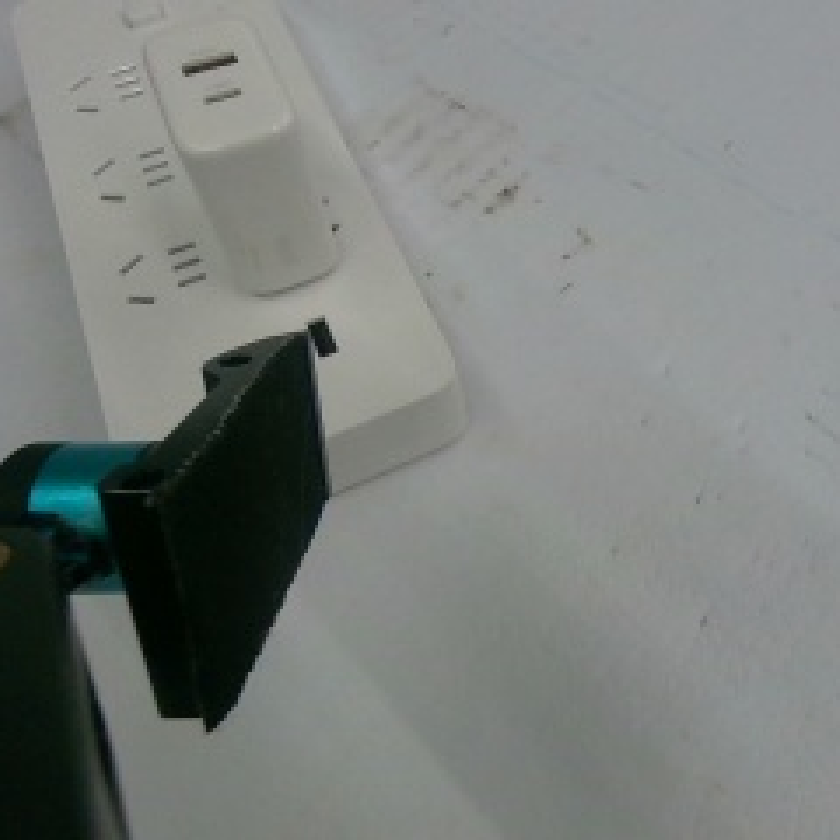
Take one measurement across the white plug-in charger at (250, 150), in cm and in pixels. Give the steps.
Actual span ~ 2.8 cm
Edges: (189, 178), (297, 129)
Span in pixels = sqrt((297 - 189)**2 + (178 - 129)**2) = 119 px
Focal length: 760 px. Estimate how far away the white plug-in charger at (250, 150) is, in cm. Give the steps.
Distance = focal length * actual span / span in pixels = 760 * 2.8 / 119 = 17.9 cm
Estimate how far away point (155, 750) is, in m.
0.180
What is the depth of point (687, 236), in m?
0.254
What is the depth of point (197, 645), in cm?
7.5
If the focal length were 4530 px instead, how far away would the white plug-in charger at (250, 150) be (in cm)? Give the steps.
Distance = focal length * actual span / span in pixels = 4530 * 2.8 / 119 = 106.6 cm
